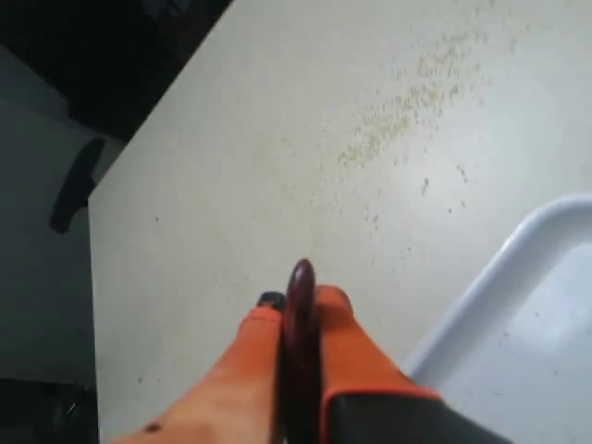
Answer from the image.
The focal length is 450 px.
3D distance between the spot at [517, 39] and the spoon handle located at [301, 324] - 25.3 cm.
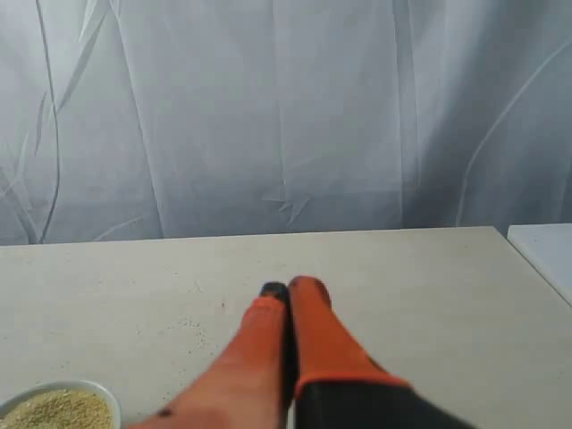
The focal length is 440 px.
3D distance between the bowl located at [95, 391] and the spot at [548, 335] - 50.2 cm.
